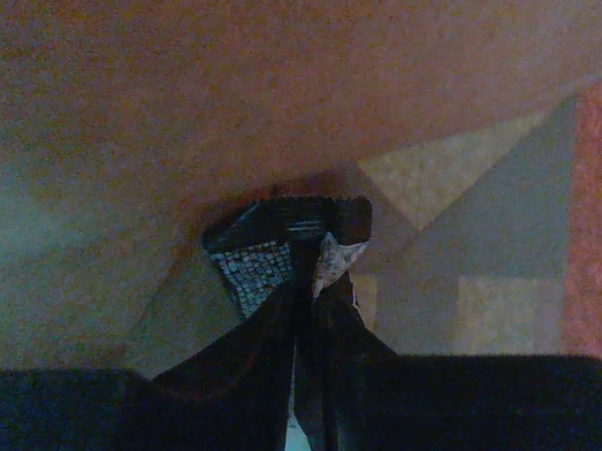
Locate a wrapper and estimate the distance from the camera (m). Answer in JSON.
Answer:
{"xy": [253, 274], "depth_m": 0.132}

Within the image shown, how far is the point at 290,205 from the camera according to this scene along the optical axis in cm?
12.5

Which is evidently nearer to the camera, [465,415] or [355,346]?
[465,415]

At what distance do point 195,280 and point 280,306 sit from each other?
3.4 cm

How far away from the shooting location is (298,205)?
12.5 cm

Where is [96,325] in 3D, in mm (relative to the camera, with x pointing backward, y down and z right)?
(-124, 27, -55)

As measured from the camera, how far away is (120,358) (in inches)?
4.93

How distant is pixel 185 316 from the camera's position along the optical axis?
138 millimetres

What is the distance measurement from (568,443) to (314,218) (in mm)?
99

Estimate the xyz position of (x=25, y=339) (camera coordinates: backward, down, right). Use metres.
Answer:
(-0.112, 0.028, -0.067)

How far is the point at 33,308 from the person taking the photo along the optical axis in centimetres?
11.3

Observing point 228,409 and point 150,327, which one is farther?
point 150,327

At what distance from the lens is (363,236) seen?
126mm

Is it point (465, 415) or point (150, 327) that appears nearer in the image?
point (465, 415)

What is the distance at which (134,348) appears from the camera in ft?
0.42

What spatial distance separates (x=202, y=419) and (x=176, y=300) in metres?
0.10

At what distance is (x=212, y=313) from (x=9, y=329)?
0.05 m

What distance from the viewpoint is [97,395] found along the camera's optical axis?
0.03m
